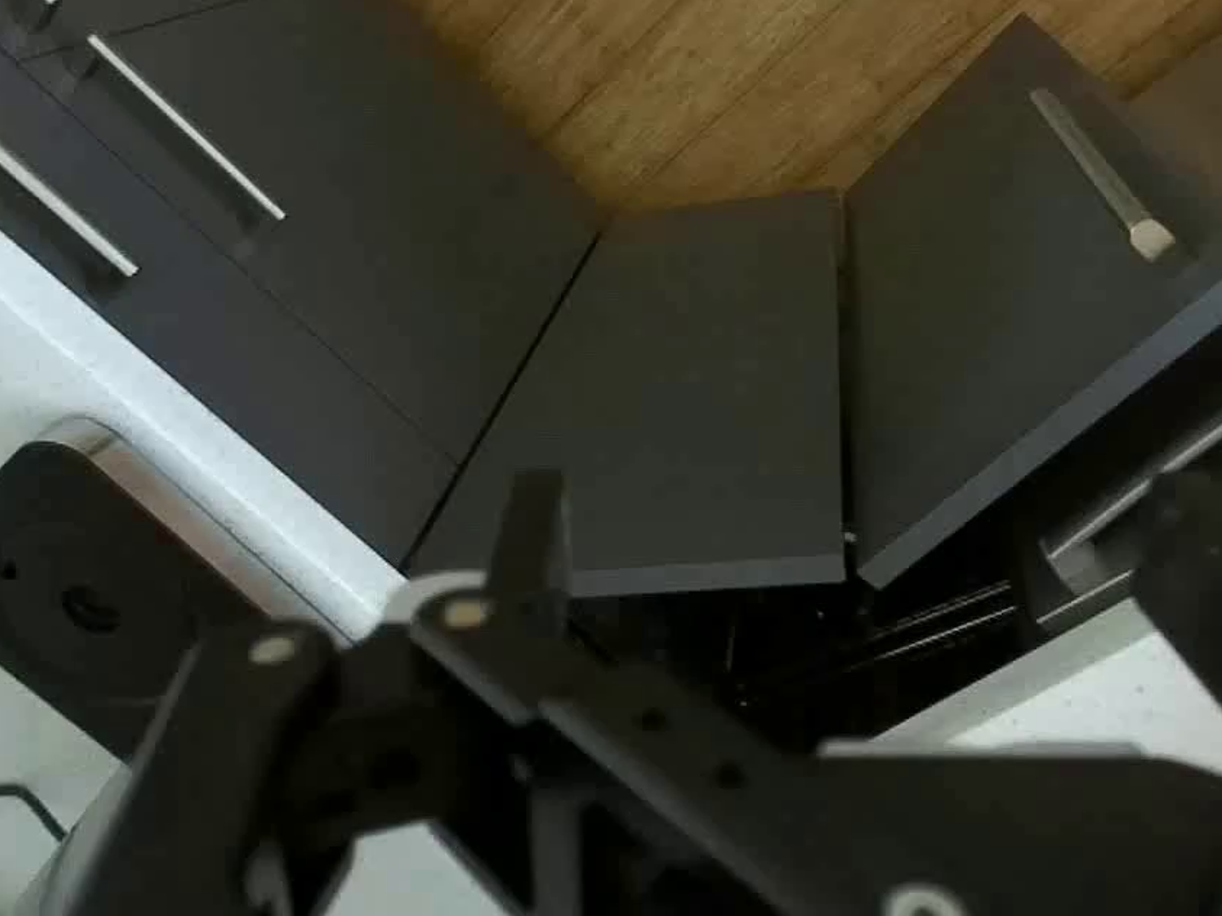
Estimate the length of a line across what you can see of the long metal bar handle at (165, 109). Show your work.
Physical span ≈ 18.9 cm
Edge pixels: (88, 37), (283, 220)
Span in the image = sqrt((283 - 88)^2 + (220 - 37)^2) = 267 px
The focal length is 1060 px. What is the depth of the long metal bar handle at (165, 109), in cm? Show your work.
Depth = focal length * physical span / span in the image = 1060 * 18.9 / 267 = 75.0 cm
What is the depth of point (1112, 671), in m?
0.593
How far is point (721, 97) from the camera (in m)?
1.372
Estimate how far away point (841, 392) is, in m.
0.855
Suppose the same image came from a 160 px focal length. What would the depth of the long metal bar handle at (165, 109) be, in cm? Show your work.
Depth = focal length * physical span / span in the image = 160 * 18.9 / 267 = 11.3 cm
